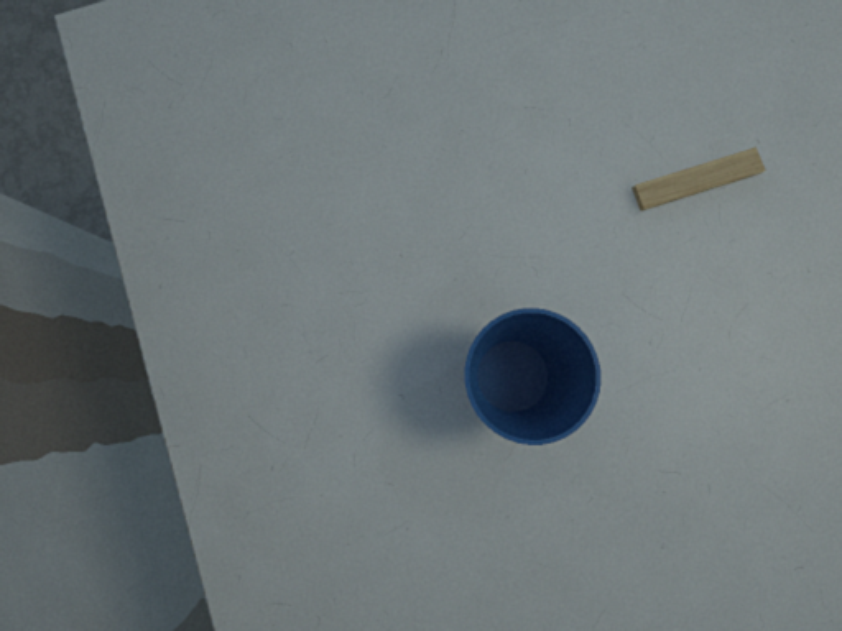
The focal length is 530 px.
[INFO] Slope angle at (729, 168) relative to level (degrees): 0
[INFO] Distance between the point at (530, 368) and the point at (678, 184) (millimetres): 187
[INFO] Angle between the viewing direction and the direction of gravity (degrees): 7
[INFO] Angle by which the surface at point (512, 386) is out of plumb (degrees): 90
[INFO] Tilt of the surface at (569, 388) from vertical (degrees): 10
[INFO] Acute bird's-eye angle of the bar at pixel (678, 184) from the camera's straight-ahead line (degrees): 74
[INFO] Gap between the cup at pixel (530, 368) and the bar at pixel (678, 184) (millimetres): 135
